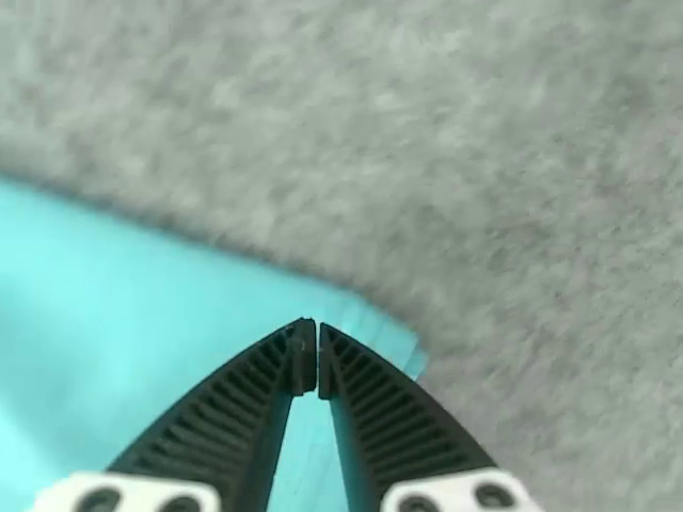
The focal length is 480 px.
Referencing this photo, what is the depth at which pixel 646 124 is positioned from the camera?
0.152 meters

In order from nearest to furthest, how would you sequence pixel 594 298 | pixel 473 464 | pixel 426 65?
pixel 473 464, pixel 426 65, pixel 594 298

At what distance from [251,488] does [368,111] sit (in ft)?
0.340

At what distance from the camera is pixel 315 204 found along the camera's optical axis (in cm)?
14.7

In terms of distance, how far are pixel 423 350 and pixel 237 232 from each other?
73mm

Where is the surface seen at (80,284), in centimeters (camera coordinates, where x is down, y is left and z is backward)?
(0.8, 7.8, -13.9)

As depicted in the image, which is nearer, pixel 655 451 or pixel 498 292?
pixel 498 292

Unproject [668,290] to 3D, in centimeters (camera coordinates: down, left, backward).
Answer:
(1.2, -11.0, -16.7)

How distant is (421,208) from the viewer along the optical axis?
151 millimetres

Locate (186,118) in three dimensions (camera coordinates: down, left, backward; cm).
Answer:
(-3.9, 4.7, -13.7)

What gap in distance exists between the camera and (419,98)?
143mm

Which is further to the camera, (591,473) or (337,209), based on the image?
(591,473)

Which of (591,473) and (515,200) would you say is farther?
(591,473)

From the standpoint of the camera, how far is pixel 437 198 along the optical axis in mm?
150

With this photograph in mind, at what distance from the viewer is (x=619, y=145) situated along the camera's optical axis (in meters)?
0.152

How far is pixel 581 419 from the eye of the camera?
17.7 cm

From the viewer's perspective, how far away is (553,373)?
17.1 cm

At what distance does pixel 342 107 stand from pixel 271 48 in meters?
0.025

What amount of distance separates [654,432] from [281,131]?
0.175 metres

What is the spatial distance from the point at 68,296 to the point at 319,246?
74 millimetres

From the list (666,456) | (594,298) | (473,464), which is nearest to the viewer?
(473,464)

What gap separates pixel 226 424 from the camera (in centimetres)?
9.1
